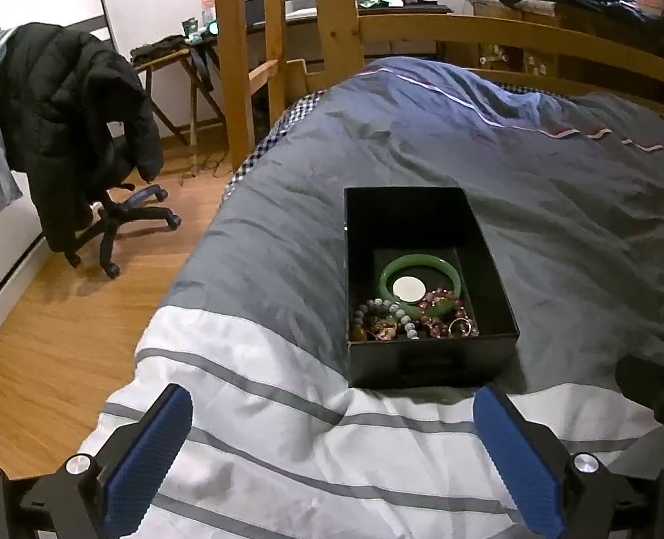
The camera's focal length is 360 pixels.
Looking through the camera, point <573, 176> is about 41.7cm away.
Relative to the camera, point <391, 196> sits at a depth of 34.4cm.
The depth of point <616, 249> is 32.2cm.
Between point <417, 350> and point <573, 176>, the distance is 38.7cm.
